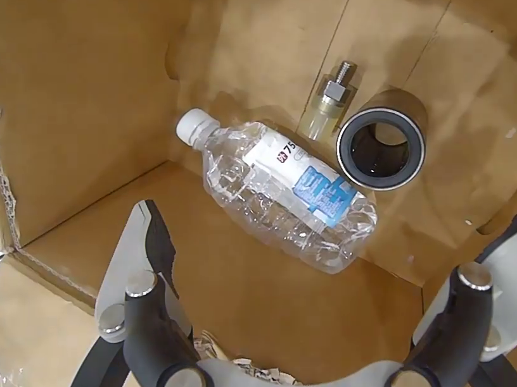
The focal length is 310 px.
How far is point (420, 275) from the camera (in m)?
0.29
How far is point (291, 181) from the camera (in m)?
0.24
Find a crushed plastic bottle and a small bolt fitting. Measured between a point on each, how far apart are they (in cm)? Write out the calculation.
Crushed plastic bottle: pixel (286, 191), depth ≈ 24.8 cm
Small bolt fitting: pixel (332, 95), depth ≈ 22.6 cm
Offset in the image plane ≈ 8.1 cm
Depth offset = 24.8 − 22.6 = 2.2 cm
Straight-line distance = √(offset in the image plane² + depth offset²) = √(8.1² + 2.2²) = 8.4 cm
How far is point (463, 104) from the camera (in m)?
0.22
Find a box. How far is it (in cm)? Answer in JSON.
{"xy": [63, 84], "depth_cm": 17.0}
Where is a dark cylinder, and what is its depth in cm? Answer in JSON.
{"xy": [382, 150], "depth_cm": 21.2}
